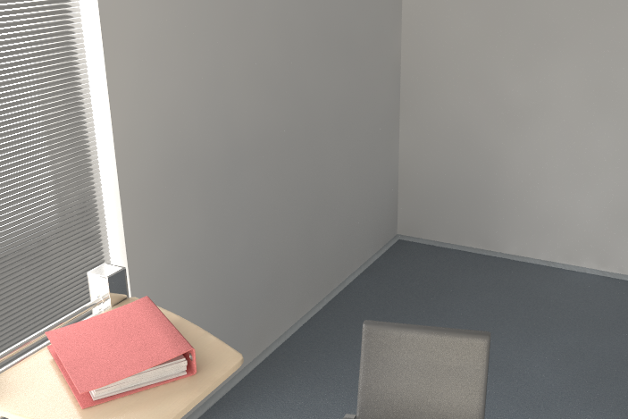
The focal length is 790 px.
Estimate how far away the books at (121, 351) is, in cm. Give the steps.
Opposite edges: (61, 373), (179, 331)
Actual span ≈ 30.0 cm
Span in the image = √((179 − 61)² + (373 − 331)²) = 125 px
Distance = focal length × actual span ÷ span in the image = 790 × 30.0 ÷ 125 = 189.6 cm
